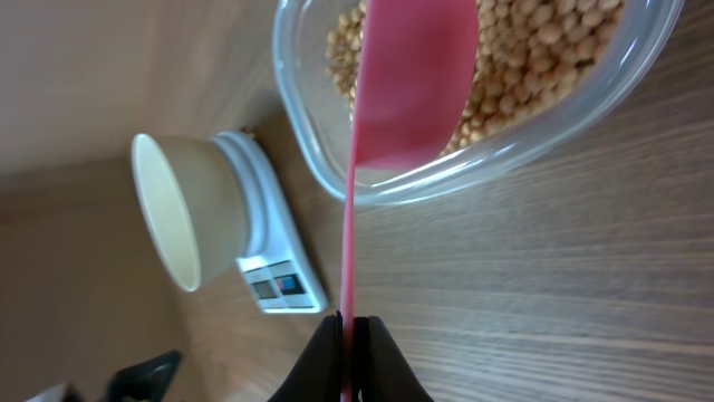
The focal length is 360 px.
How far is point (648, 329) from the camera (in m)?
0.16
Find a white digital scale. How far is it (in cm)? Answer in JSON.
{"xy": [273, 262], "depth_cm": 39.4}
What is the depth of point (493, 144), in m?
0.12
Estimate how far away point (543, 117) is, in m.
0.11
